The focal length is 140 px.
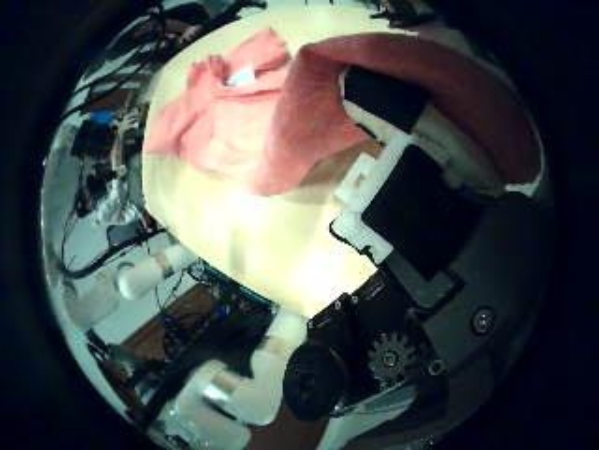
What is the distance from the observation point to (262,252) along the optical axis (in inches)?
11.60

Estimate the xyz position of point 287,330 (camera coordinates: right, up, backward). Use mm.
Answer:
(-17, -255, -276)

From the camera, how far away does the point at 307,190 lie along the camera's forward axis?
0.22 metres

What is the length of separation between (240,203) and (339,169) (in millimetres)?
198

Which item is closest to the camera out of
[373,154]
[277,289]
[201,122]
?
[373,154]

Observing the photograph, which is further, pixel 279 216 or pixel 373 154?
pixel 279 216

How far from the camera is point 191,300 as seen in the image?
1.33 meters

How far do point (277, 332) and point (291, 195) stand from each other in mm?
304

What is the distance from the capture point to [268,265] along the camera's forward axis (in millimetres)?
302

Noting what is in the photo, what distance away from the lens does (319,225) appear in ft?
0.77

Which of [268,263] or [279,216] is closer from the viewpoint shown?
[279,216]

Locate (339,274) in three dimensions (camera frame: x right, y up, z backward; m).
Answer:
(0.086, -0.101, -0.250)

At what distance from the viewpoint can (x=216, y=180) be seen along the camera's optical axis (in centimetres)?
28.1

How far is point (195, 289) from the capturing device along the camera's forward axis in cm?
146.1

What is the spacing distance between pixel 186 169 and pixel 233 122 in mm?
214

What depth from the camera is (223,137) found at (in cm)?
21.5

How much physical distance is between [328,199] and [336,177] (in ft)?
0.12

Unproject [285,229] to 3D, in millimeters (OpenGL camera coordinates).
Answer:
(-17, -16, -259)

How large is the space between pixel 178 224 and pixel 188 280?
166.5 cm

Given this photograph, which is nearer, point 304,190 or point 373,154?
point 373,154

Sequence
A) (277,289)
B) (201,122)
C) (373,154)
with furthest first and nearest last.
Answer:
(277,289), (201,122), (373,154)

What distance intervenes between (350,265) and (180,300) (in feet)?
6.51

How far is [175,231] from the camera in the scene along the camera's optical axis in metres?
0.42
